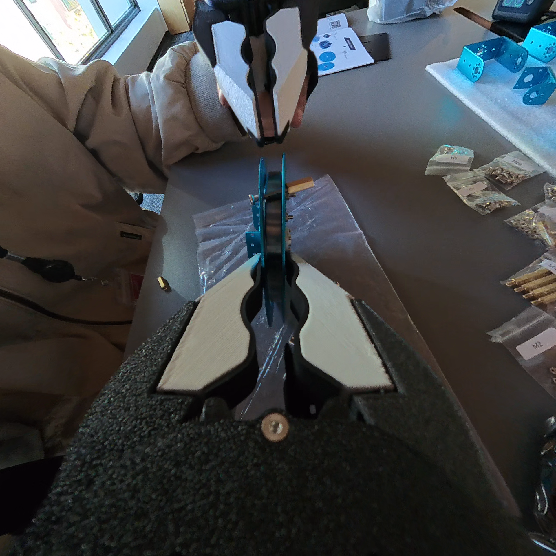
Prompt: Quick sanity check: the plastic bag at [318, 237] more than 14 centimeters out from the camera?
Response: yes

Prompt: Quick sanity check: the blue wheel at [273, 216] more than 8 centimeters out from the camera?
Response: yes

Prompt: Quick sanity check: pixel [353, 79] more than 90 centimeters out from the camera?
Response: no

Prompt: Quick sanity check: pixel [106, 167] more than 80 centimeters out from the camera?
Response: no

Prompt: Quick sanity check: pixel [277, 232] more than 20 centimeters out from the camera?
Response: no

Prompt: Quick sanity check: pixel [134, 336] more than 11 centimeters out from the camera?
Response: yes

